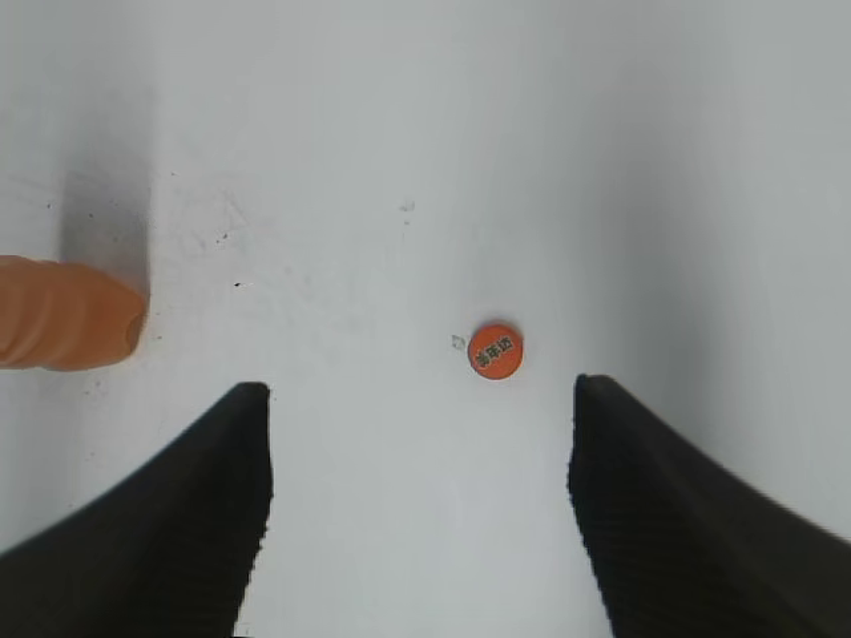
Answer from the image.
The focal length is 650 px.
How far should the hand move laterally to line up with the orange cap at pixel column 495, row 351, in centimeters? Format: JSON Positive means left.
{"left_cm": -4.1}
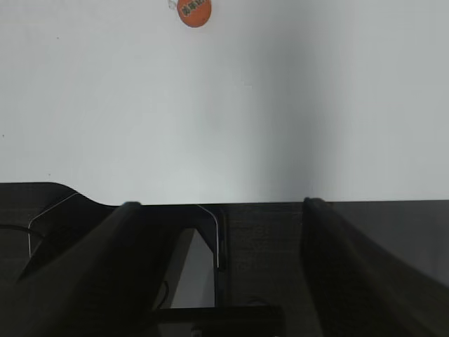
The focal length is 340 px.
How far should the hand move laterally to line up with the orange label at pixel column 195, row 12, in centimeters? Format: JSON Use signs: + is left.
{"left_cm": 1.9}
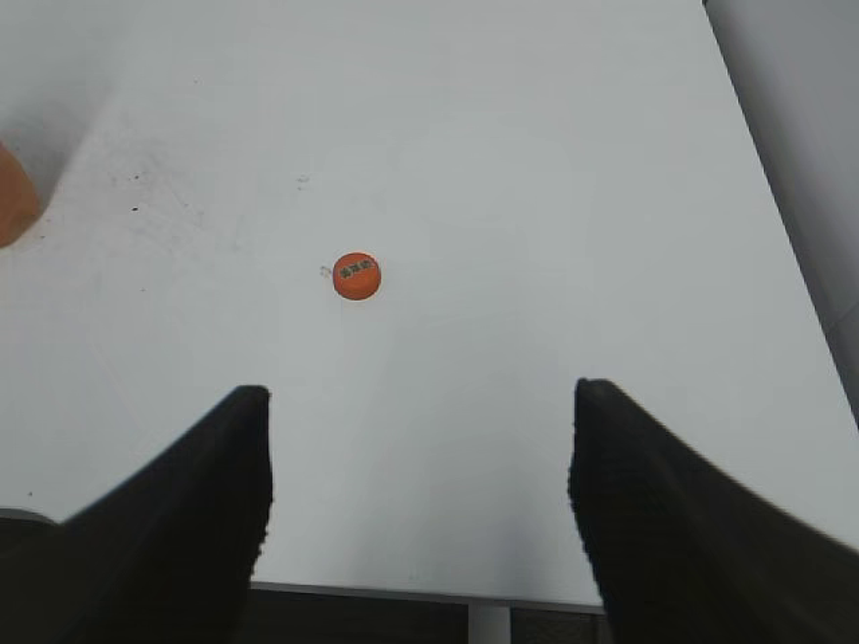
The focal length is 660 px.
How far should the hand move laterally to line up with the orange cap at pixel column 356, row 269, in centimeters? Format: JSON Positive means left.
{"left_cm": 3.8}
